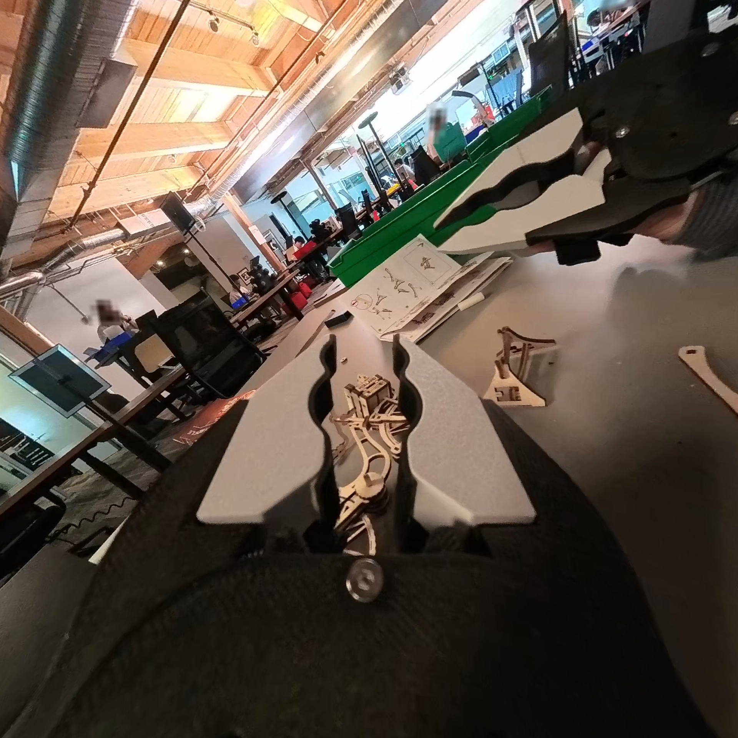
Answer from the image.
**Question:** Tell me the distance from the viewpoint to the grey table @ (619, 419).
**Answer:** It's roughly 15.2 centimeters from the lens.

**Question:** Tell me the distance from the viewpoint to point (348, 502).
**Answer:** It's roughly 17.5 centimeters from the lens.

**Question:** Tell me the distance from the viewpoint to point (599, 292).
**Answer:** It's roughly 23.3 centimeters from the lens.

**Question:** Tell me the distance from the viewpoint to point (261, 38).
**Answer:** It's roughly 437.3 centimeters from the lens.

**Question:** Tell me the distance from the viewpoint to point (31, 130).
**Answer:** It's roughly 238.1 centimeters from the lens.

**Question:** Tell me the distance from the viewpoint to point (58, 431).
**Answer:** It's roughly 499.7 centimeters from the lens.

